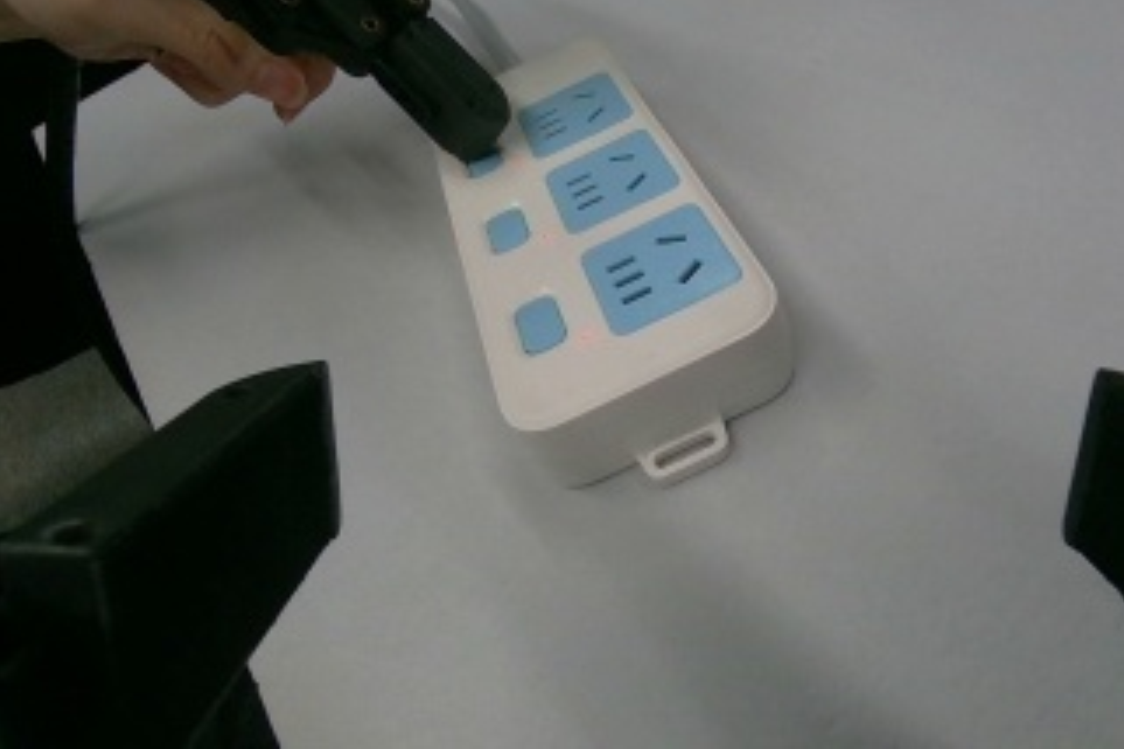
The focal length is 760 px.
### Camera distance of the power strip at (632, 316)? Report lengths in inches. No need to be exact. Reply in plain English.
The distance between the lens and the power strip at (632, 316) is 7 inches.

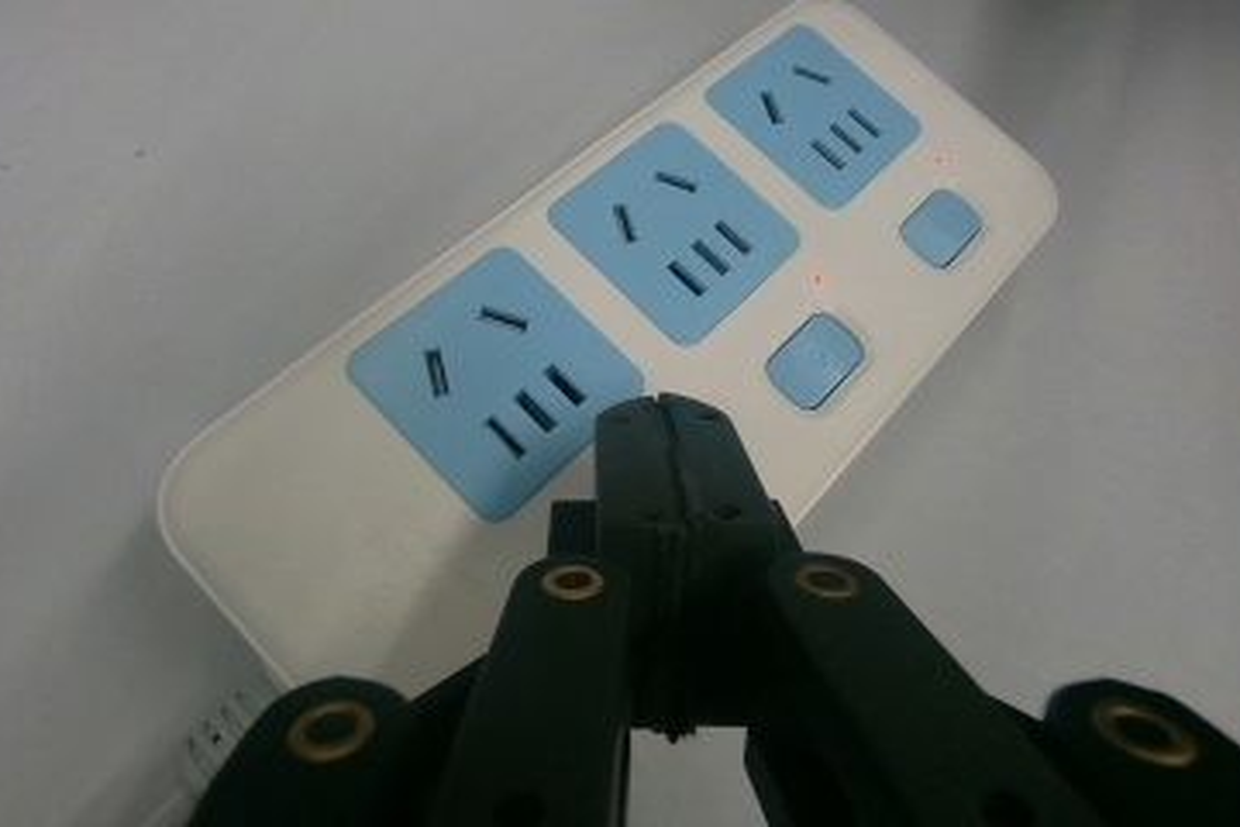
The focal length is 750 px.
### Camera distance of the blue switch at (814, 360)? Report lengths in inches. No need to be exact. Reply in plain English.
The distance between the lens and the blue switch at (814, 360) is 5 inches.

